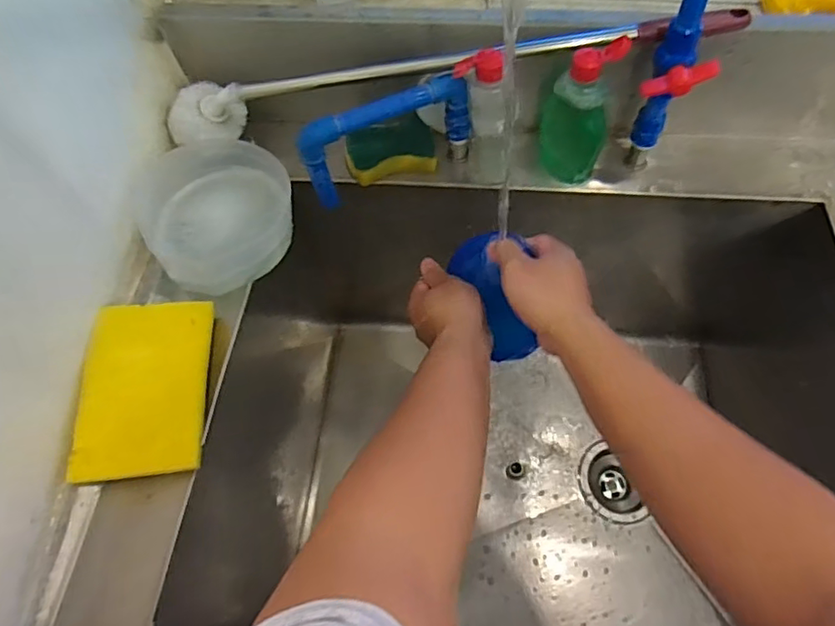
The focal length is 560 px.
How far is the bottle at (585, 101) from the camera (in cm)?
57.4
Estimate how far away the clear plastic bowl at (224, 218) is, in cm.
58.8
